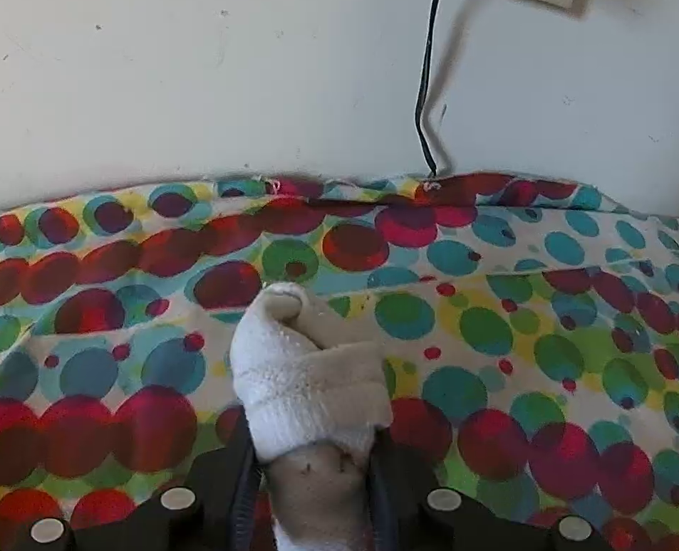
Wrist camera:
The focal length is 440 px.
What's the distance from my viewpoint to the surface at 220,495?

Approx. 3.0 inches.

What's the distance from my viewpoint to the surface at 595,337?

Approx. 6.8 inches.

What's the distance from my viewpoint to the surface at 638,26?

Approx. 6.4 inches.

What's the distance from my viewpoint to the surface at 127,484?

Approx. 4.6 inches.

